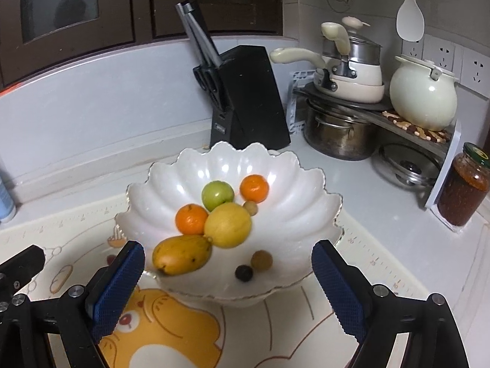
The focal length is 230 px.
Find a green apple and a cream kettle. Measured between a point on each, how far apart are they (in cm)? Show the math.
Green apple: at (217, 193), depth ≈ 32.4 cm
Cream kettle: at (412, 91), depth ≈ 30.5 cm
Offset in the image plane ≈ 40.1 cm
Depth offset = 32.4 − 30.5 = 1.9 cm
Straight-line distance = √(offset in the image plane² + depth offset²) = √(40.1² + 1.9²) = 40.1 cm
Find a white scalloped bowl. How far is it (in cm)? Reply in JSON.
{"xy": [298, 215], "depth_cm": 32.6}
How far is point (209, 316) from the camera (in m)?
0.223
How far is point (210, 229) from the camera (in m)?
0.270
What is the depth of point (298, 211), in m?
0.330
